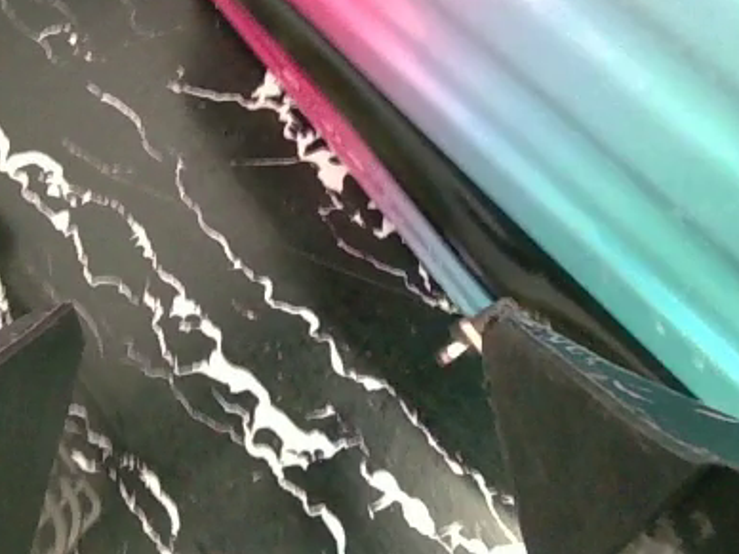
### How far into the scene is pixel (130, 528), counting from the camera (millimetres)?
Estimated at 286 millimetres.

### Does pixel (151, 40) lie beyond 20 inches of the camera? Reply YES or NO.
NO

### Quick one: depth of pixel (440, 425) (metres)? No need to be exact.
0.30 metres or so.

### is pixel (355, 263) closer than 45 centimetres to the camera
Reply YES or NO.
YES

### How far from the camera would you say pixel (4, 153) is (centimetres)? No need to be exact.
Roughly 32 centimetres.

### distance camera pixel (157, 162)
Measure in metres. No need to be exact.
It's roughly 0.32 metres from the lens.

